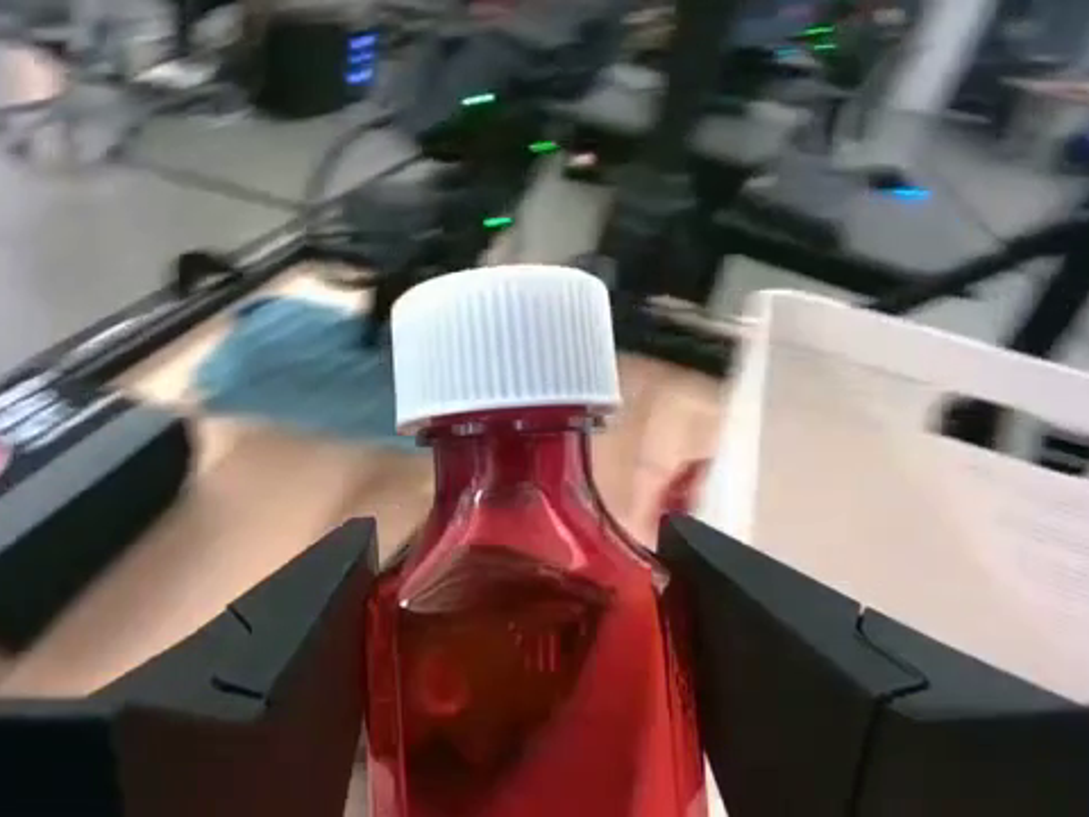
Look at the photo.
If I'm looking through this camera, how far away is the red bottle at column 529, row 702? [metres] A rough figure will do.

The distance between the lens and the red bottle at column 529, row 702 is 0.08 metres.

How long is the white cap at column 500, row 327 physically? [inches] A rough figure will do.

Along its longest axis, the white cap at column 500, row 327 measures 1 inch.

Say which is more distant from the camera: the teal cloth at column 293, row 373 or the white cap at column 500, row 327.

When the teal cloth at column 293, row 373 and the white cap at column 500, row 327 are compared by camera distance, the farther is the teal cloth.

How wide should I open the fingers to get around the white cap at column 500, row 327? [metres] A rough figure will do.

Side to side, the width of the white cap at column 500, row 327 is about 0.02 metres.

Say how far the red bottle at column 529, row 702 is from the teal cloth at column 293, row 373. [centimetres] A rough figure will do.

The actual distance between the red bottle at column 529, row 702 and the teal cloth at column 293, row 373 is close to 51 centimetres.

